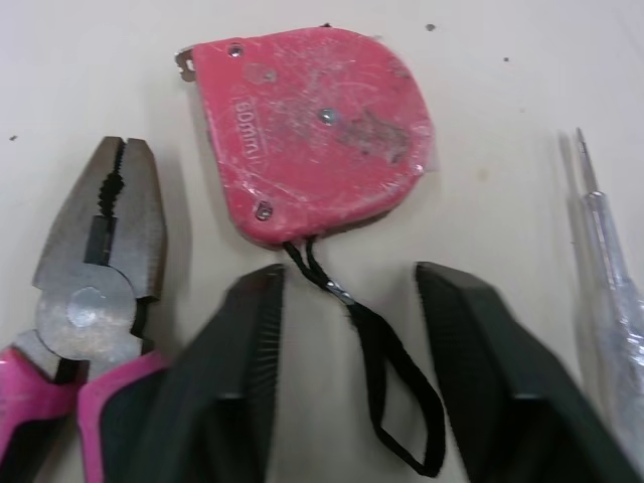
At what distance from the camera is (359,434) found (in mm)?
94

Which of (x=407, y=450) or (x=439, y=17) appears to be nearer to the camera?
(x=407, y=450)

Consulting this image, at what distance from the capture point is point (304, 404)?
0.313 ft

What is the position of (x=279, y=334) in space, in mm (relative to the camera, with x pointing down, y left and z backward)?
(19, 9, -81)

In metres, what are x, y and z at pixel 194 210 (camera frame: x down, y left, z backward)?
(-0.009, 0.036, -0.112)

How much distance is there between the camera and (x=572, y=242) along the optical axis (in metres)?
0.114

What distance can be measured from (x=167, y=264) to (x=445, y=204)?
81 millimetres

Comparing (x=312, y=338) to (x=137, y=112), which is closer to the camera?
(x=312, y=338)

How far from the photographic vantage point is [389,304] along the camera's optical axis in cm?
10.5

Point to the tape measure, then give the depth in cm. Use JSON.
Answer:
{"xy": [313, 132], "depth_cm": 10.8}

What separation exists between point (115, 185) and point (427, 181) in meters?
0.086

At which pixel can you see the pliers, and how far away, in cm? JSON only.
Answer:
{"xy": [96, 262], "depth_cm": 8.9}

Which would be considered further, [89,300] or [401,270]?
[401,270]

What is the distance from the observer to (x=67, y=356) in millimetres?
81

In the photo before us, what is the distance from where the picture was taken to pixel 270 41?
11.6 cm

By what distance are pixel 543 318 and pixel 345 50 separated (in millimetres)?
95

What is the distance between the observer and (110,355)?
8.2 cm

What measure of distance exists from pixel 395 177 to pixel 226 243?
4.9 centimetres

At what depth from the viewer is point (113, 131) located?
0.392 ft
